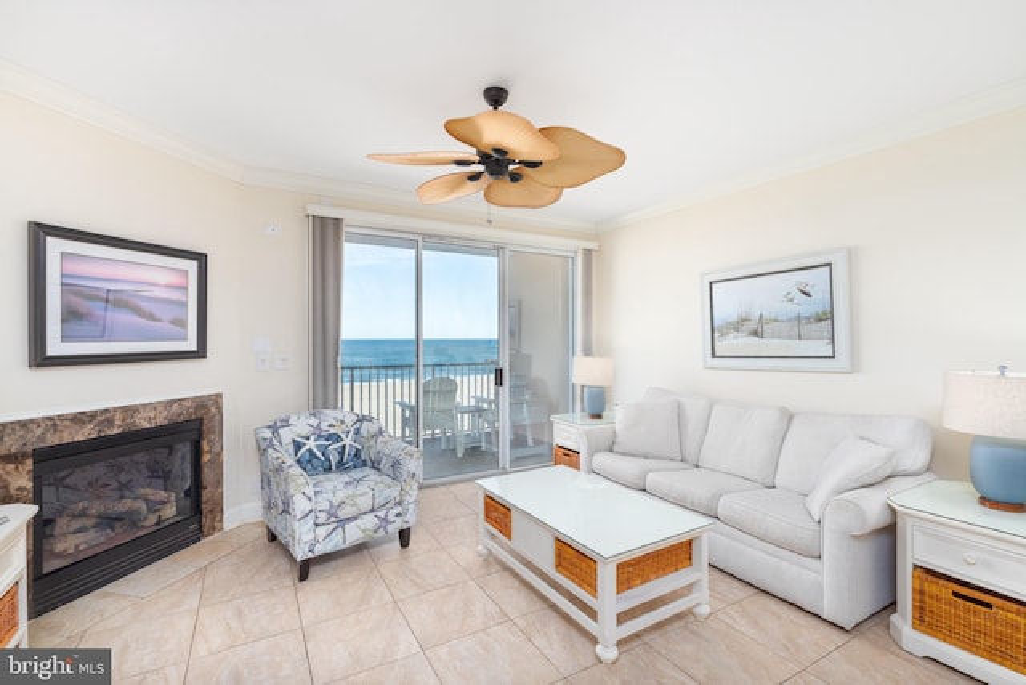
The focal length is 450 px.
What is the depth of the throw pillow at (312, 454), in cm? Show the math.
Edges: (293, 454), (339, 454)
Physical size ≈ 31.0 cm
Size in pixels = 339 - 293 = 46 px
Distance from the camera = focal length · physical size / size in pixels = 450 · 31.0 / 46 = 303.3 cm
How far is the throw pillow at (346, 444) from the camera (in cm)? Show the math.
Edges: (343, 428), (349, 470)
Physical size ≈ 29.8 cm
Size in pixels = √((349 - 343)² + (470 - 428)²) = 42 px
Distance from the camera = focal length · physical size / size in pixels = 450 · 29.8 / 42 = 319.3 cm
